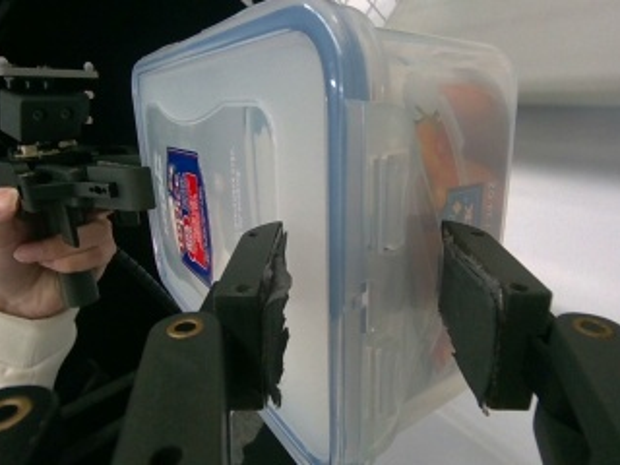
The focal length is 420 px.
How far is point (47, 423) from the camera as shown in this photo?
0.053 metres

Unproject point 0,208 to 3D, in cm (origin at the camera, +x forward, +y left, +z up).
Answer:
(25.0, 17.9, 1.4)

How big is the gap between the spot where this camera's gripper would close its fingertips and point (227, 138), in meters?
0.088

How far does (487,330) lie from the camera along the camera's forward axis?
0.075 metres

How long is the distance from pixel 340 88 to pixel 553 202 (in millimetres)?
206

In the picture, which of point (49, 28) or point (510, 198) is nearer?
point (510, 198)

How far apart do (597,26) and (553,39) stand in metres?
0.027

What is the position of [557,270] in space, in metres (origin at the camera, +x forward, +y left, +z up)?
(0.218, -0.132, -0.020)

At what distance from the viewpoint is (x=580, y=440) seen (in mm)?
59

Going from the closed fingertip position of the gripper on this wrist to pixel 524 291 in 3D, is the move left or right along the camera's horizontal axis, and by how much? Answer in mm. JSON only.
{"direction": "right", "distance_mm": 23}

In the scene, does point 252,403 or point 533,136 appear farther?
point 533,136

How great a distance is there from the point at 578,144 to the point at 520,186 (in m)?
0.039

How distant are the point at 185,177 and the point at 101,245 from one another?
124mm

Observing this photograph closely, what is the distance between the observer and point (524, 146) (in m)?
0.265

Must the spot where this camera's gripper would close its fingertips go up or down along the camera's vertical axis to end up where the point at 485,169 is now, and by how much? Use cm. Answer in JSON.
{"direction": "up", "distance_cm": 2.6}

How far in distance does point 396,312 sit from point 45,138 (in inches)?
10.60

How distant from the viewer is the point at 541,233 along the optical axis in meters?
0.233

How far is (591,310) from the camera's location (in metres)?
0.198

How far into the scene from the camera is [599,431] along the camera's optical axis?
5.1cm

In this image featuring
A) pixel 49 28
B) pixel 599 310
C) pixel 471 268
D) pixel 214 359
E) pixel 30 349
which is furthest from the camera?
pixel 49 28

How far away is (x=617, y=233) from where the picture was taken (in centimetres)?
20.5

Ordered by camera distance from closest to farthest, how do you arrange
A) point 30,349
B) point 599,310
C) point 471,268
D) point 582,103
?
point 471,268 < point 599,310 < point 582,103 < point 30,349

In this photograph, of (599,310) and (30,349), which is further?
(30,349)

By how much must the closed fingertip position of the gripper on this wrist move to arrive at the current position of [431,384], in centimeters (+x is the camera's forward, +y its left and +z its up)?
(1.6, -2.4, -4.0)

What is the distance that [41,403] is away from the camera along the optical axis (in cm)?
5.6

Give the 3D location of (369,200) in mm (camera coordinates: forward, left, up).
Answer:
(86, -12, 7)
